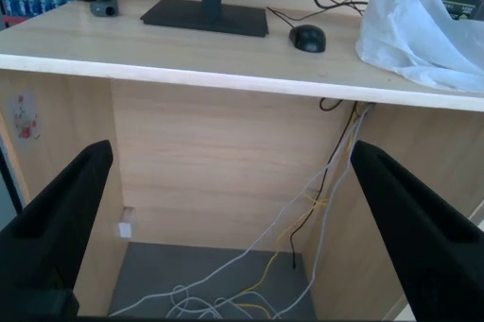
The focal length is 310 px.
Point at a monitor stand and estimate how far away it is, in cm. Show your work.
Pixel: (208, 15)
Opposite edges: (158, 2), (265, 14)
Apparent span = √((265 - 158)² + (14 - 2)²) = 108 px
Physical span ≈ 21.0 cm
Depth = focal length · physical span / apparent span = 310 · 21.0 / 108 = 60.3 cm
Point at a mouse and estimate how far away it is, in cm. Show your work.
Pixel: (307, 35)
Opposite edges: (289, 38), (325, 38)
Apparent span = 325 - 289 = 36 px
Physical span ≈ 5.3 cm
Depth = focal length · physical span / apparent span = 310 · 5.3 / 36 = 45.6 cm
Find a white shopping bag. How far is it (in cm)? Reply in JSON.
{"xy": [452, 54], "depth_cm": 36.5}
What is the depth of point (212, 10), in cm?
57.1
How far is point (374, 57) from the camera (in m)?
0.43
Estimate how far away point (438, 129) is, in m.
0.59
